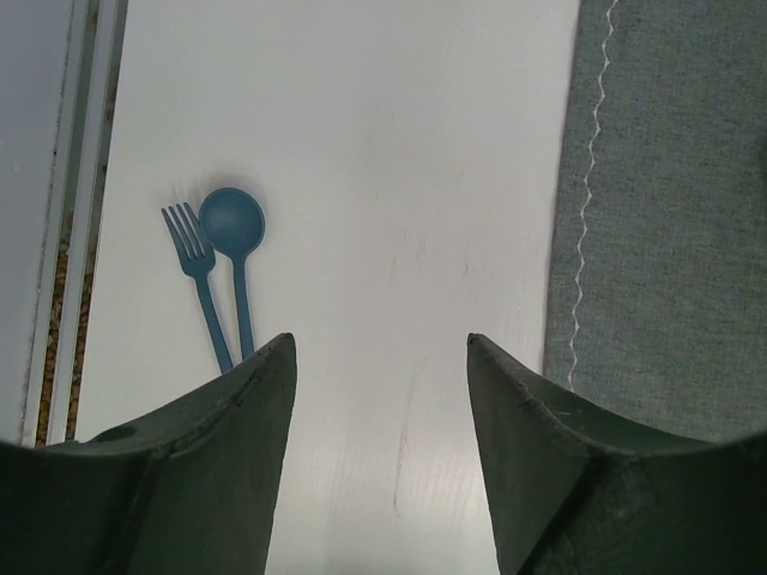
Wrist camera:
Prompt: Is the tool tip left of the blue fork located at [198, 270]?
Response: no

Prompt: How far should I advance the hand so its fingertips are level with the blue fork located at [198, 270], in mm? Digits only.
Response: 128

